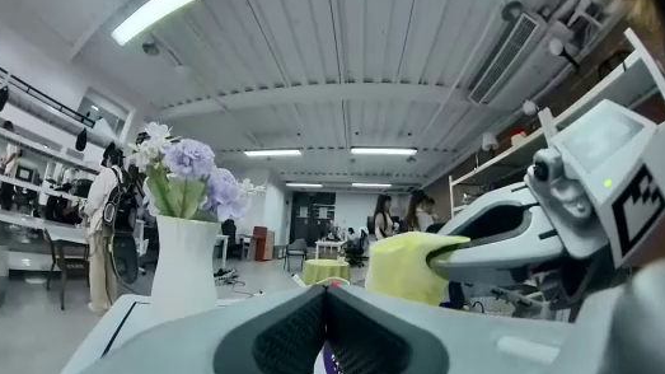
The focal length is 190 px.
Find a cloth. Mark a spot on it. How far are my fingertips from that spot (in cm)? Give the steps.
Where the fingertips would meet: at (339, 278), depth ≈ 11.0 cm
Cloth: at (317, 269), depth ≈ 190.4 cm
Ahead = object depth - fingertip depth = 190.4 - 11.0 = 179.4 cm
Right of the fingertips ≈ -10.6 cm
Down from the fingertips ≈ 76.6 cm
Distance = √(ahead² + right² + down²) = √(179.4² + (-10.6)² + 76.6²) = 195.4 cm
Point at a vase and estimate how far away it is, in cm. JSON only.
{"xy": [183, 289], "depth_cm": 16.5}
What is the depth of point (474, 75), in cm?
183.6
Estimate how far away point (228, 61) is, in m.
1.950
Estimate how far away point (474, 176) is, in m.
2.323
